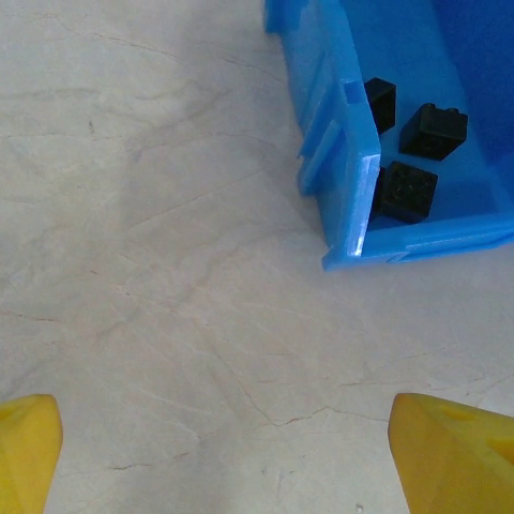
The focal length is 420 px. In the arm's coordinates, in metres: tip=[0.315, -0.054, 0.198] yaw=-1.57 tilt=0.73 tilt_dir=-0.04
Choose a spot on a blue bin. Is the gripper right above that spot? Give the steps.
Blue bin: at (489, 59)
Going straight down, the gripper lands at: (211, 392)
Offset right in the picture ≈ 0.182 m
Offset up in the picture ≈ 0.210 m
Picture right, in the arm's axes = (cos(yaw), sin(yaw)) = (cos(-1.57), sin(-1.57)) = (0.001, -1.000)
Picture up, in the arm's axes = (-sin(yaw), cos(yaw)) = (1.000, 0.001)
Move = offset right × picture right + offset up × picture up = 0.182 × (0.001, -1.000) + 0.210 × (1.000, 0.001) = (0.210, -0.182) m
New position = tip + move = (0.315, -0.054) + (0.210, -0.182) = (0.525, -0.236) m
Distance to move = √(0.210² + (-0.182)²) = 0.278 m
Lined up (within 0.02 m)? 0.278 ≥ 0.02, so no
